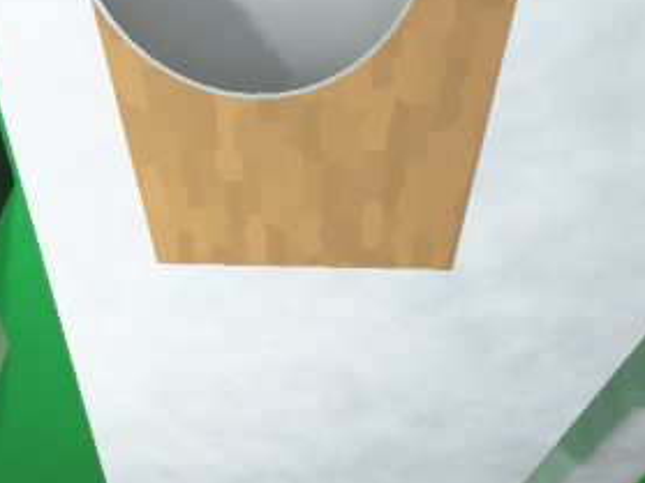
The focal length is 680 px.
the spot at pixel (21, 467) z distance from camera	233.4 cm
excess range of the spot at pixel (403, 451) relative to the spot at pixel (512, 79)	35.4 cm
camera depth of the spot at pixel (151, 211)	54.0 cm
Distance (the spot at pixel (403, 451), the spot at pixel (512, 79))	50.1 cm
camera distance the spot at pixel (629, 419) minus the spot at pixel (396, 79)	72.2 cm
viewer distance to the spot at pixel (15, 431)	214.0 cm
